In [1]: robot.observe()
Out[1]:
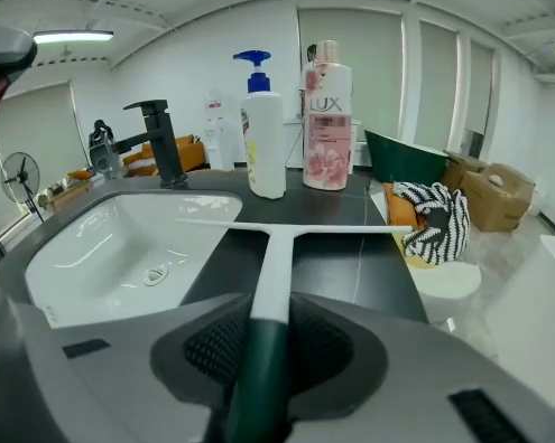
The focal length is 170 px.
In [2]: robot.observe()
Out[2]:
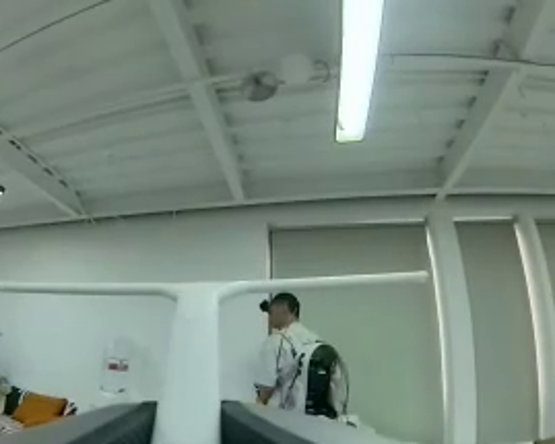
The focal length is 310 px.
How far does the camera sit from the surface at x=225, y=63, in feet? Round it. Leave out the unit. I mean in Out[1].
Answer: 6
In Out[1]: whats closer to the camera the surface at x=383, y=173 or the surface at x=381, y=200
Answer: surface at x=381, y=200
